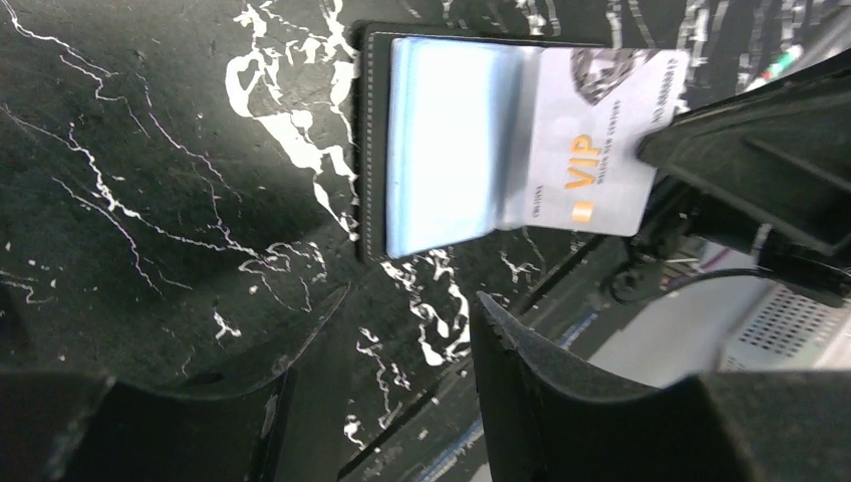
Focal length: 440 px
### Under 8.2 inches from my fingertips to the card holder at 448,77? Return a boolean.
True

### Find the left/right offset of the white credit card at 610,89 relative to the tips of the gripper.
Right by 3.1 inches

### Question for the scene: gripper goes 4.2 inches ahead in its facing direction — is the white credit card at 610,89 still beyond it? Return a boolean.
False

